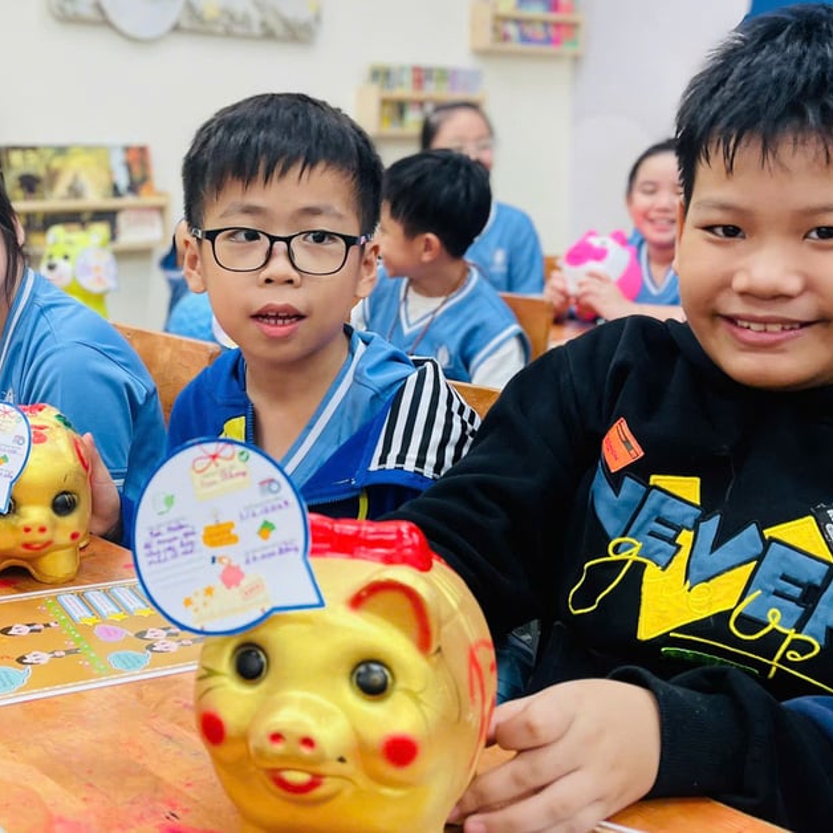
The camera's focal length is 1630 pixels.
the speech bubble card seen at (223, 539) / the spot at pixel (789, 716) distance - 36.4 cm.
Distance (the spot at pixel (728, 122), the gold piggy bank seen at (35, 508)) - 58.3 cm.
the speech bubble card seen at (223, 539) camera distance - 88.1 cm.
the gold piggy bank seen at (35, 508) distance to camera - 126.7 cm.
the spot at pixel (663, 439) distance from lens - 115.9 cm.
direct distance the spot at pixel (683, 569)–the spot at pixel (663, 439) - 9.6 cm.
